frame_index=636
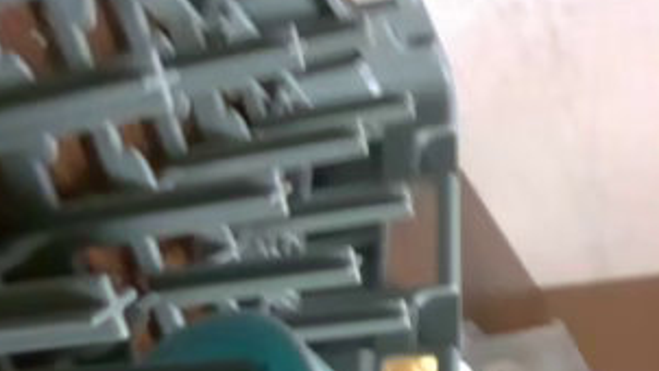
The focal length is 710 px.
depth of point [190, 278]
About 271 mm.
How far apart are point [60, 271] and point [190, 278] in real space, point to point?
49 mm
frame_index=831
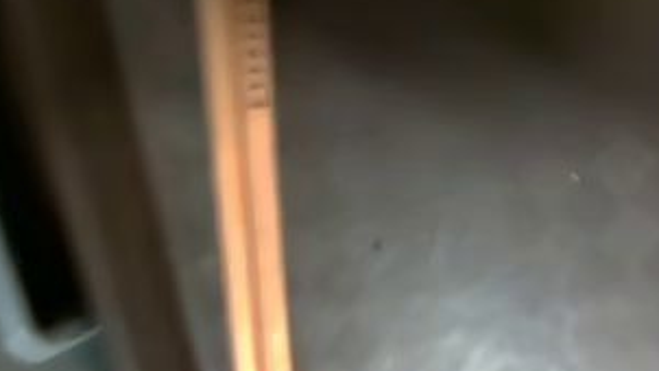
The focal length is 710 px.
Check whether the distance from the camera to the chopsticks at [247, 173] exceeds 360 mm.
No.
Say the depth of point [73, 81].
Depth: 162 mm.
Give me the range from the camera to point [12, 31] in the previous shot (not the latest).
About 247 mm.
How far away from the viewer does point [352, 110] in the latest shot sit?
158 mm, roughly.
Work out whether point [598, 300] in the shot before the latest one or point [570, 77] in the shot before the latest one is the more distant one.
Point [598, 300] in the shot before the latest one is more distant.
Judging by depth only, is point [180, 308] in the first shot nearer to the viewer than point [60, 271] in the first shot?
No.
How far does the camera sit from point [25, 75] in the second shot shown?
It's roughly 159 mm from the lens.
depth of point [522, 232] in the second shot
I'd say 157 mm.
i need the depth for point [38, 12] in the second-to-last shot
About 262 mm from the camera.
